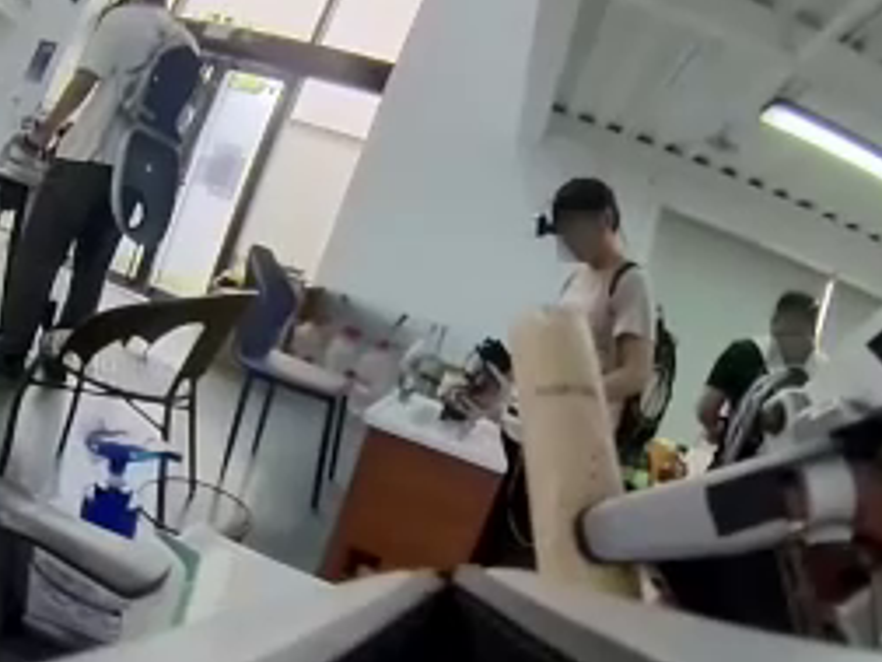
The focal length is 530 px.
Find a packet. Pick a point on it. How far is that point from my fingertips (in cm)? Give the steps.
Where the fingertips would meet: pixel (468, 557), depth ≈ 11.0 cm
Packet: pixel (565, 446), depth ≈ 21.2 cm
Forward = object depth − fingertip depth = 21.2 − 11.0 = 10.2 cm
Right of the fingertips ≈ 4.7 cm
Down from the fingertips ≈ 0.1 cm
Distance = √(forward² + right² + down²) = √(10.2² + 4.7² + 0.1²) = 11.2 cm
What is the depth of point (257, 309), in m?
1.75
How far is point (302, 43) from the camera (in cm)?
441.8
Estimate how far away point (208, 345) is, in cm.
126.1
